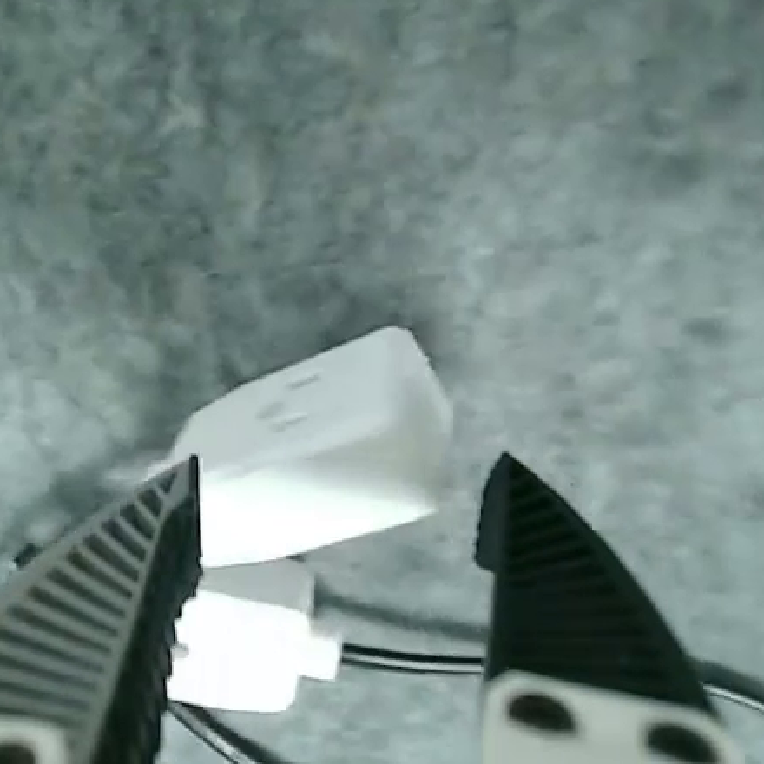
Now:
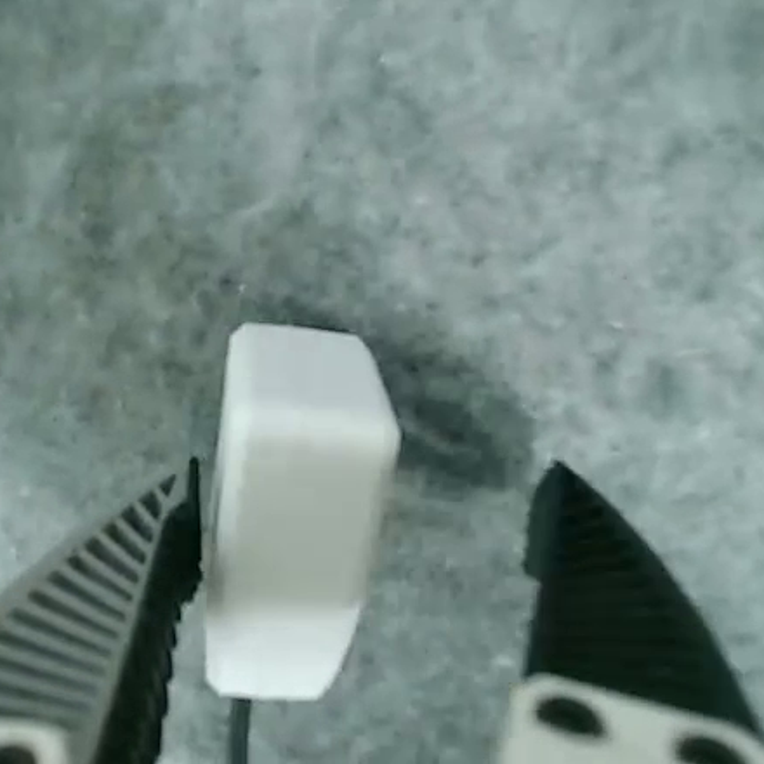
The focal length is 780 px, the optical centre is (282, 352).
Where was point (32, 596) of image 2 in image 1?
on the gripper
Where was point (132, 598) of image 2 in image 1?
on the gripper
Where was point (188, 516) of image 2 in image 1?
on the gripper
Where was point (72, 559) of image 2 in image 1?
on the gripper
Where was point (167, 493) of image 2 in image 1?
on the gripper
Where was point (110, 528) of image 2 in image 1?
on the gripper
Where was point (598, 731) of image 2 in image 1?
on the gripper
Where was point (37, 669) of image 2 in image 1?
on the gripper
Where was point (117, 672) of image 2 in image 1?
on the gripper
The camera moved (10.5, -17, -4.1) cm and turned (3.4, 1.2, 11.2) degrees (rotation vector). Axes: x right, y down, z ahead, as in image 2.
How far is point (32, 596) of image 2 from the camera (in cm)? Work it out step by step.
Same point in image 1: it moves with the camera, so can't triangulate
Estimated depth: about 9.3 cm
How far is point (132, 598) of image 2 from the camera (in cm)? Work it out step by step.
Same point in image 1: it moves with the camera, so can't triangulate
Estimated depth: about 9.4 cm
